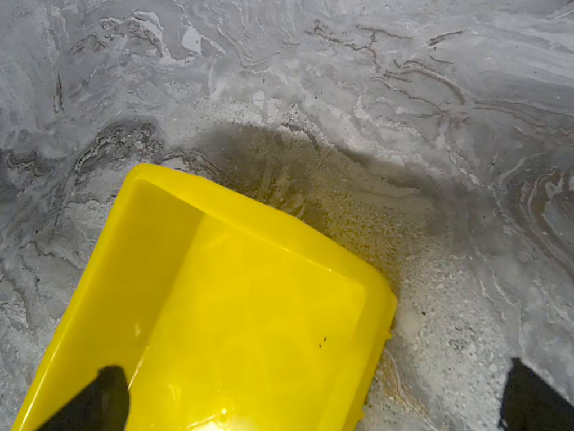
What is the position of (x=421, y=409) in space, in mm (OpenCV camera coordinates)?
(75, 98, 213)

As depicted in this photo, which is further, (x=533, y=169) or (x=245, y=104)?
(x=245, y=104)

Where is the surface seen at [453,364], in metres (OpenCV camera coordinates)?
(0.092, 0.076, 0.210)

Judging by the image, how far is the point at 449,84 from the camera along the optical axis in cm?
23.7

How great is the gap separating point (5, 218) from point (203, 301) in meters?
0.283

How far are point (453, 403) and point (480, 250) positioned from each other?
0.257 feet

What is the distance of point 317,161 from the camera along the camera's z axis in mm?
273

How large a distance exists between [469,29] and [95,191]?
34.9 centimetres

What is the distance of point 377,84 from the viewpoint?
262 mm

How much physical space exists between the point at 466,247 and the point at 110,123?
1.134ft

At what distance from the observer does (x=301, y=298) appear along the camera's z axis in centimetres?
25.6

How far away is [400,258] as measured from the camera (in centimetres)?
23.3

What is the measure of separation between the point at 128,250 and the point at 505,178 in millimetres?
239

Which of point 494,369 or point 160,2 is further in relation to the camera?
point 160,2

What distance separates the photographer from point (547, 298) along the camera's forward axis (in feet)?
0.635

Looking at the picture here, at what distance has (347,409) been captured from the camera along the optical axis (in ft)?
0.532

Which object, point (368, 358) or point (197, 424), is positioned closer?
point (368, 358)

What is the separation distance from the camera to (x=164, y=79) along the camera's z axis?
366 millimetres

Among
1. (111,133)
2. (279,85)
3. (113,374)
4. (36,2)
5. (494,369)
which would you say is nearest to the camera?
(113,374)

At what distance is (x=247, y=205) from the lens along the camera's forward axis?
0.671 ft

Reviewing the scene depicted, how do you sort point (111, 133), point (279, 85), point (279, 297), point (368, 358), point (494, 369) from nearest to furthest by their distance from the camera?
1. point (368, 358)
2. point (494, 369)
3. point (279, 297)
4. point (279, 85)
5. point (111, 133)

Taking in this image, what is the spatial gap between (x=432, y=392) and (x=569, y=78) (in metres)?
0.188

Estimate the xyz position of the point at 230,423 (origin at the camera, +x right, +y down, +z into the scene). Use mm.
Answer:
(-35, 124, 263)
